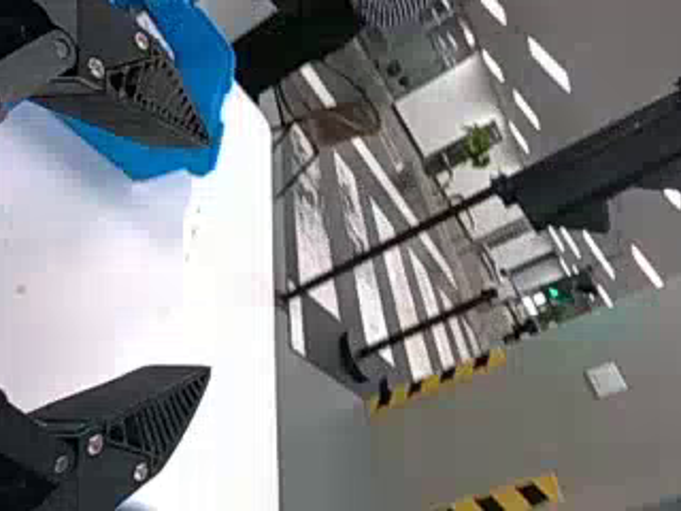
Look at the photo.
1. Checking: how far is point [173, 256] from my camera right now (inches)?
18.4 inches.
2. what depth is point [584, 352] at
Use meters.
2.055 meters.
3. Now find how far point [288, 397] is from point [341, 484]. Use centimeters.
44.7 centimeters.
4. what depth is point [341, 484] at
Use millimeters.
1972 millimeters.
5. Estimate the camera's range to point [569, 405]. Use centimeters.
196.4 centimeters.
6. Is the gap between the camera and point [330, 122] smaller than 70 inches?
No.
